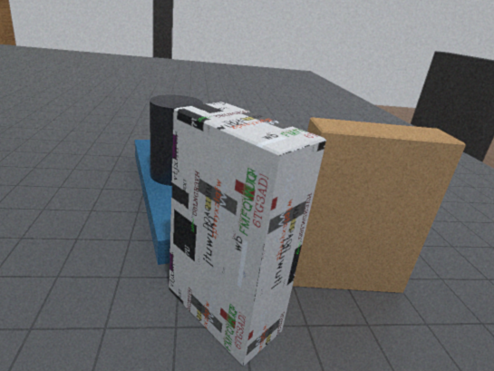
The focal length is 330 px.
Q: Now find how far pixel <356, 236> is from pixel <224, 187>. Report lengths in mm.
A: 94
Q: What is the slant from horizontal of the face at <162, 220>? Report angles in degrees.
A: 0
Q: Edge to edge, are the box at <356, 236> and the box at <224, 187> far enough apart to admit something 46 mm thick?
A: no
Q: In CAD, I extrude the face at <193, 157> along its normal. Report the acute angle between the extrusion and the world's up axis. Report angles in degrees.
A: 90
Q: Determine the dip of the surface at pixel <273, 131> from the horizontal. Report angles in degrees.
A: 0
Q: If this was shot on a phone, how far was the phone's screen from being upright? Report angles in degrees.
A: 28
